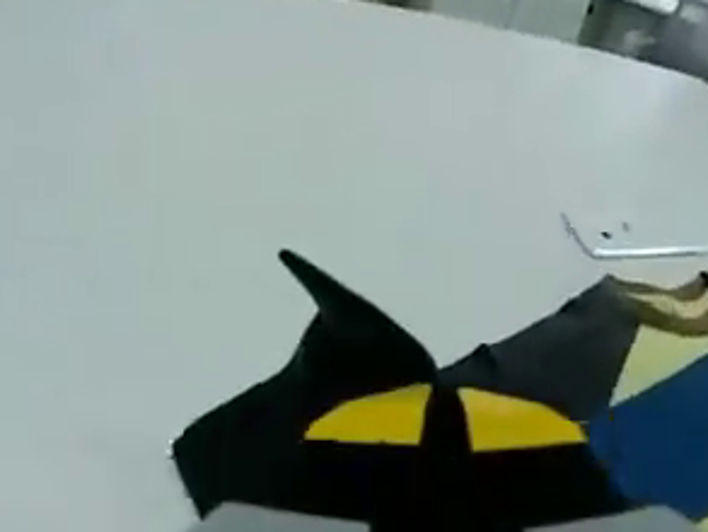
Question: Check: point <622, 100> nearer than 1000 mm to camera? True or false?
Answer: True

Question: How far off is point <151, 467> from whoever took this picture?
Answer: 213 mm

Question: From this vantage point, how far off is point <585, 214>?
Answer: 426 mm

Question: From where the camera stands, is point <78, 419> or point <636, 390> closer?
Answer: Point <78, 419>

